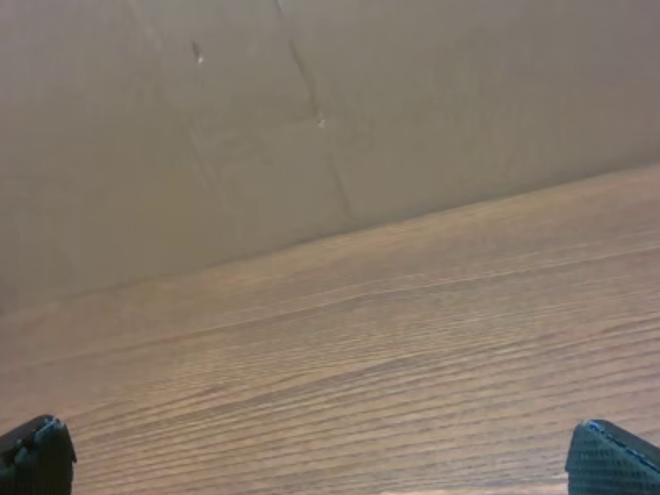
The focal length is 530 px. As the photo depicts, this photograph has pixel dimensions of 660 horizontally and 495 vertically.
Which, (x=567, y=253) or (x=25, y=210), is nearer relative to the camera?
(x=567, y=253)

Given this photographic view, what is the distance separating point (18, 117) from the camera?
2.045 ft

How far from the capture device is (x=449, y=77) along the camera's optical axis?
56.9 cm

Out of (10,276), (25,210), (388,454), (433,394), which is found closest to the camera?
(388,454)

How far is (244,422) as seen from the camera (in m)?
0.400

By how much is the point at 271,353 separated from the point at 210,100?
30.0 cm

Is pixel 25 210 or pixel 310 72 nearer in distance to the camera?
pixel 310 72

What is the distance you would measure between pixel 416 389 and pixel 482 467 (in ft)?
0.268

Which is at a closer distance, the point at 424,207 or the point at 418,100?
the point at 418,100

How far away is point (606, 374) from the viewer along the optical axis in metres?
0.334

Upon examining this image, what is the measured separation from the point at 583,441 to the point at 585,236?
0.437 m

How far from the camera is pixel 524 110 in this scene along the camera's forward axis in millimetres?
578

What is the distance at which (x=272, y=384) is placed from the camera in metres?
0.431

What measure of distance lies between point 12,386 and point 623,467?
633 millimetres

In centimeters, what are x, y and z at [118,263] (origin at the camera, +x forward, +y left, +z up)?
(71.5, 28.7, -2.1)

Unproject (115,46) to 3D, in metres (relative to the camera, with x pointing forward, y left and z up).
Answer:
(0.575, 0.235, 0.220)

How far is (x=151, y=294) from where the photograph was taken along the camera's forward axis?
0.675m

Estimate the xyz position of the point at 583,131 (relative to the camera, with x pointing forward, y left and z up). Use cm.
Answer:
(58.2, -27.6, 12.6)

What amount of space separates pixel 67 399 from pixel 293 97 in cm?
39.0

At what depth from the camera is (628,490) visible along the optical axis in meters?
0.078

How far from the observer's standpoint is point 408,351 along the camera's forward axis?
1.363 ft

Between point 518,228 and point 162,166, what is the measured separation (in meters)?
0.413

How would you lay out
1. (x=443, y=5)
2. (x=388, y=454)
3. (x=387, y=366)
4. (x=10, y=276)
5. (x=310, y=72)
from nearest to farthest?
1. (x=388, y=454)
2. (x=387, y=366)
3. (x=443, y=5)
4. (x=310, y=72)
5. (x=10, y=276)
